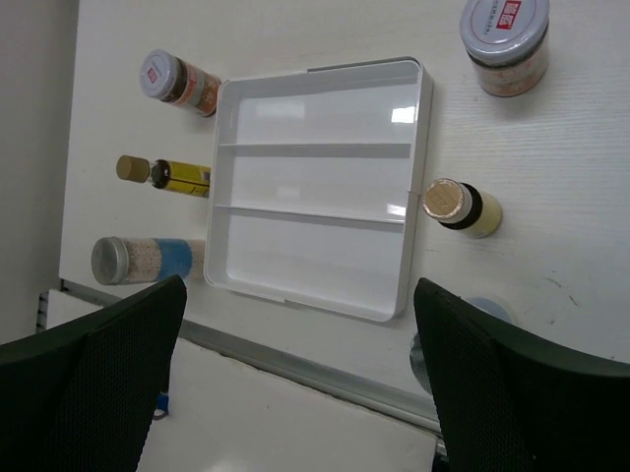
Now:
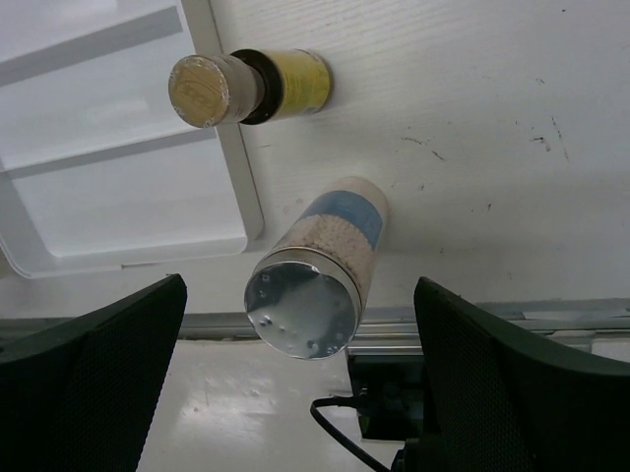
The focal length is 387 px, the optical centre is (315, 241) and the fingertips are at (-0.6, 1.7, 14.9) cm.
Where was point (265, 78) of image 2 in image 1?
[475, 203]
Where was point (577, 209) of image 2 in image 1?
out of view
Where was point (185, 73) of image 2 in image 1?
[438, 186]
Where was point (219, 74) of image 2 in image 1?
[461, 193]
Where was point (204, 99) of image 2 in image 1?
[444, 202]
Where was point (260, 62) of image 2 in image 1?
[474, 193]
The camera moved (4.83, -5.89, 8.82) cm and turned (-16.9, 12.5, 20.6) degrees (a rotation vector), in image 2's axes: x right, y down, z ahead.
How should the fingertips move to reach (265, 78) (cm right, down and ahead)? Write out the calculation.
Same point in image 1: (475, 203)
Lens distortion: small
With the camera's turn undone = (475, 203) rotated by (16.9, -12.5, -20.6) degrees = (350, 46)
Parallax in x = 350 - 265 = 85 px
Pixels from centre = 350 - 315 = 35 px
Depth = (focal length * move right - pixels from centre * move ahead) / parallax = (387 * 4.83 - 35 * 8.82) / 85 = (1869.21 - 308.7) / 85 = 1560.51 / 85 = 18.4 cm
Right of the camera: about -2.4 cm
Down from the camera: about -7.9 cm
From the fingertips = (right, down, depth) - fingertips = (-2.4, -7.9, 18.4) - (-0.6, 1.7, 14.9) = (-1.8, -9.6, 3.5) cm
Would closing now pinch that exact spot? no
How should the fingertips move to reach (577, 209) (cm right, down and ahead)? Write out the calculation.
Same point in image 1: out of view, so can't triangulate
Depth: about 27.2 cm
Right of the camera: about 18.7 cm
Down from the camera: about -2.3 cm
From the fingertips = (right, down, depth) - fingertips = (18.7, -2.3, 27.2) - (-0.6, 1.7, 14.9) = (19.3, -4.0, 12.3) cm
Would closing now pinch that exact spot? no
